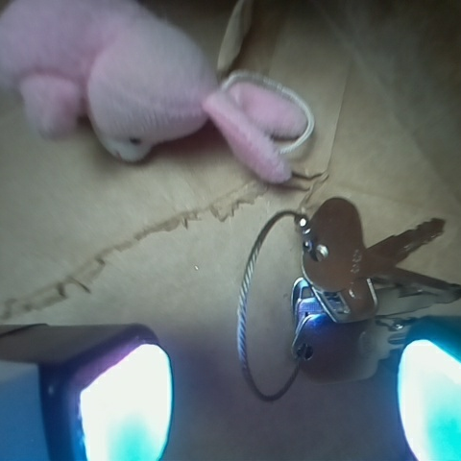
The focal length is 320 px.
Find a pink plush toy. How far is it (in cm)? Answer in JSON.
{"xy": [128, 81], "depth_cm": 7.3}
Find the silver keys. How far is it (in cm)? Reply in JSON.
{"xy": [352, 289], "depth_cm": 10.1}
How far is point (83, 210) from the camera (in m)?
0.10
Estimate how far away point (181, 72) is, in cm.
7.7
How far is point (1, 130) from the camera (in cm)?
9.7
